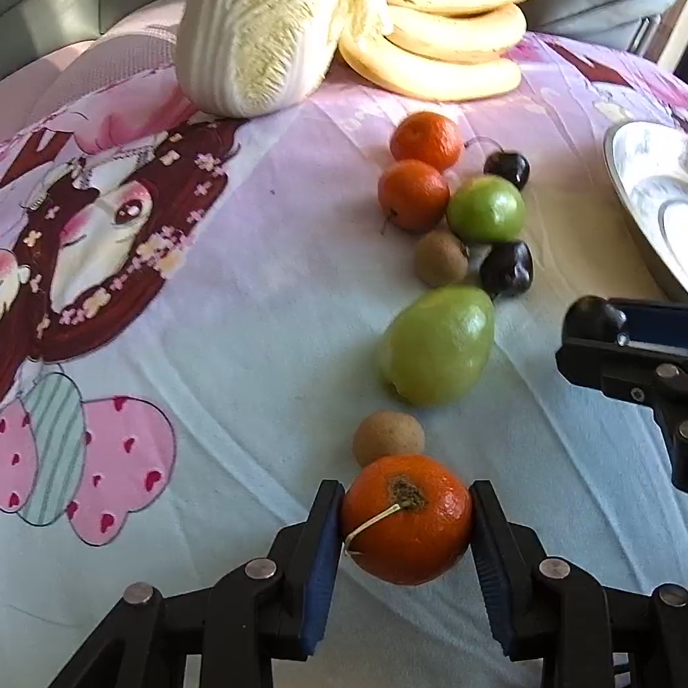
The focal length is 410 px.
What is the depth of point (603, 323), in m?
0.142
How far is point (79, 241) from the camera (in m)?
0.179
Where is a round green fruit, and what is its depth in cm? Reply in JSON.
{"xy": [487, 210], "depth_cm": 16.8}
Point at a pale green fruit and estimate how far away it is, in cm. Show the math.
Position in the image: (435, 348)
Opposite edges: (406, 308), (477, 379)
Span in the image = sqrt((477 - 406)**2 + (379 - 308)**2) = 100 px
Physical span ~ 3.6 cm
Depth = focal length * physical span / span in the image = 410 * 3.6 / 100 = 14.8 cm
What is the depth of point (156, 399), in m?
0.151
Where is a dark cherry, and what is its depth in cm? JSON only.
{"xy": [505, 273], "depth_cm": 17.6}
